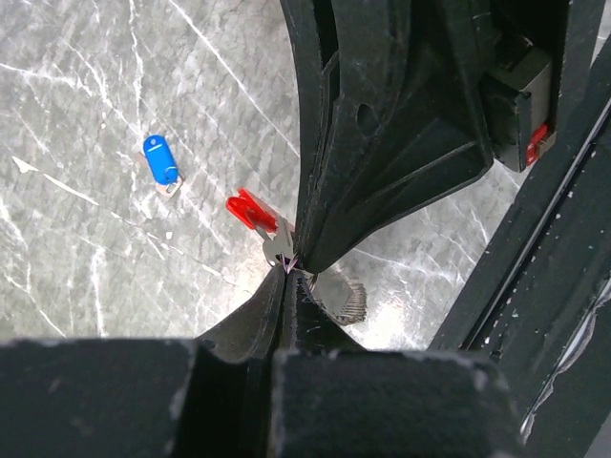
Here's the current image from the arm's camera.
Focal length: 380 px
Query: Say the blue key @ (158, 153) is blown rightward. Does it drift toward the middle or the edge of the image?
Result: the middle
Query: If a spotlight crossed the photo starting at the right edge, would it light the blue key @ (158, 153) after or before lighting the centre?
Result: after
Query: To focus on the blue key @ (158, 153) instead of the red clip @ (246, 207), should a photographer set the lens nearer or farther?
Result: farther
